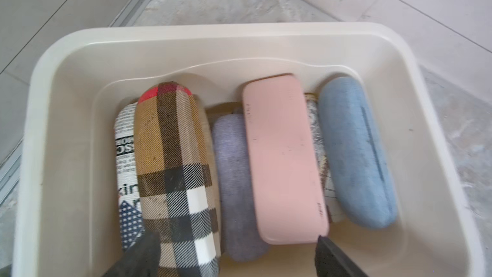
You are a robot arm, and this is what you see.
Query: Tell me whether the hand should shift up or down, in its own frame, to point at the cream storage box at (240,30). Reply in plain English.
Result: You'd move up.
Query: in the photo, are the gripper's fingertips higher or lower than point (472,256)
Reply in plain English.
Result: In the photo, the gripper's fingertips appear higher than point (472,256).
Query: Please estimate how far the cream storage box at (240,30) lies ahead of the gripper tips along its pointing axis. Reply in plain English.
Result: Approximately 14.4 centimetres.
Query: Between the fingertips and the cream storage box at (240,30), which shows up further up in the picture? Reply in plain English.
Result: In the picture, the cream storage box at (240,30) appears further up.
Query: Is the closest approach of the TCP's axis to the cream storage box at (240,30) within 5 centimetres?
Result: no
